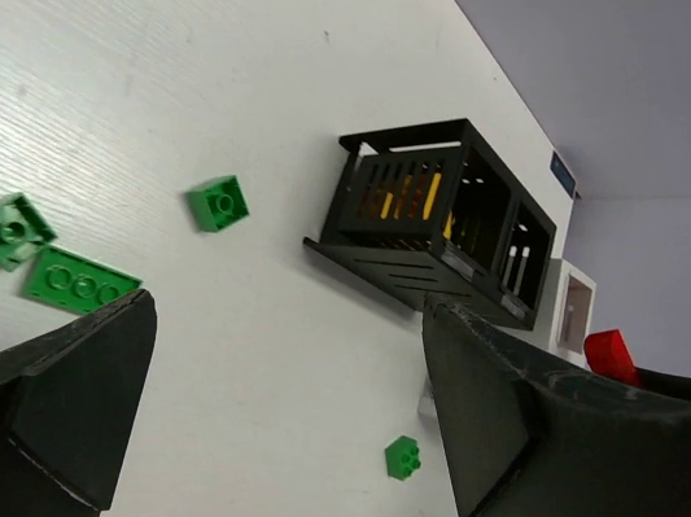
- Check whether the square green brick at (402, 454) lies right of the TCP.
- Yes
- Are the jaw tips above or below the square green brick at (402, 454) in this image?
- Above
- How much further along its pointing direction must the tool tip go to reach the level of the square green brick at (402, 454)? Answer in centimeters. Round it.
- About 8 centimeters
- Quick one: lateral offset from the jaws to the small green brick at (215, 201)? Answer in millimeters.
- Left 59 millimeters
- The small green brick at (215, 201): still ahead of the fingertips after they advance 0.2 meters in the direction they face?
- No
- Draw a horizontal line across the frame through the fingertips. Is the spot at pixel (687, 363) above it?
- No
